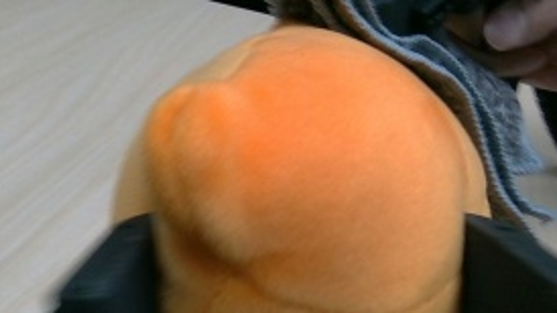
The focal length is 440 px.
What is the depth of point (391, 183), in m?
0.077
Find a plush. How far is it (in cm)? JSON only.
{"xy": [307, 165], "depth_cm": 7.5}
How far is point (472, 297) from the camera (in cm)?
8.7
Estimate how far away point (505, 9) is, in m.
0.163
